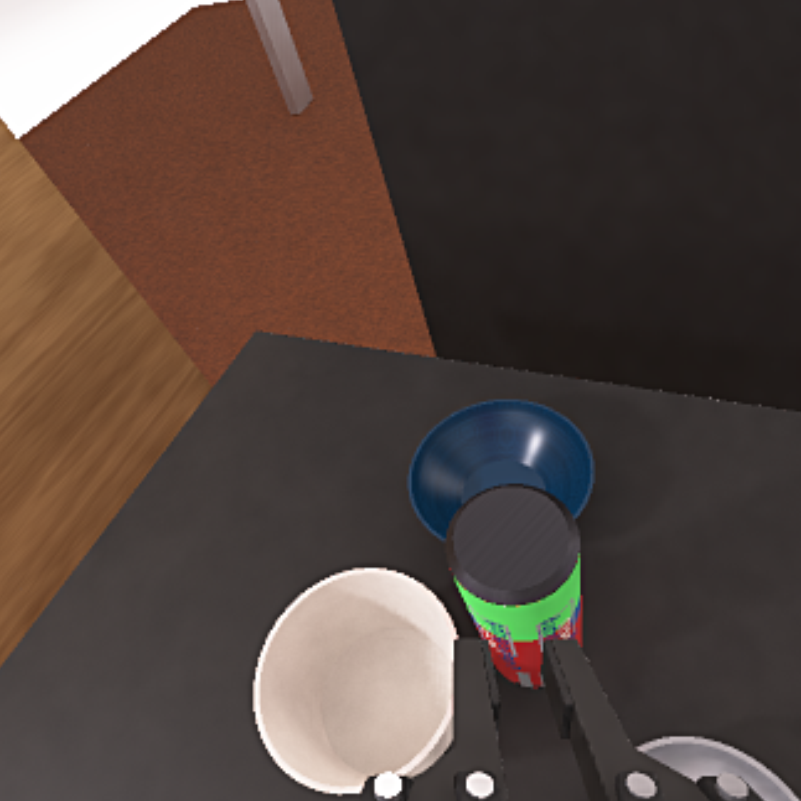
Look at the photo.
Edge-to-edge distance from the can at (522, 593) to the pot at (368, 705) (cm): 1 centimeter
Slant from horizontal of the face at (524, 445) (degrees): 41 deg
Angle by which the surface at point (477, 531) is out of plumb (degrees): 90 deg
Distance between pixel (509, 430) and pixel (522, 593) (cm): 20 centimeters
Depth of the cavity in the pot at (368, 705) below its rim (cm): 6 centimeters
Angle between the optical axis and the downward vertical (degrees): 44 deg
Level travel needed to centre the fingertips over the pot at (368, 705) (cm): 9 centimeters
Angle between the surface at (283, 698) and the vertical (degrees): 9 deg
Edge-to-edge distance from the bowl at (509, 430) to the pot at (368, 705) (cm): 4 centimeters
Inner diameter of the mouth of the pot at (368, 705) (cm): 10 centimeters
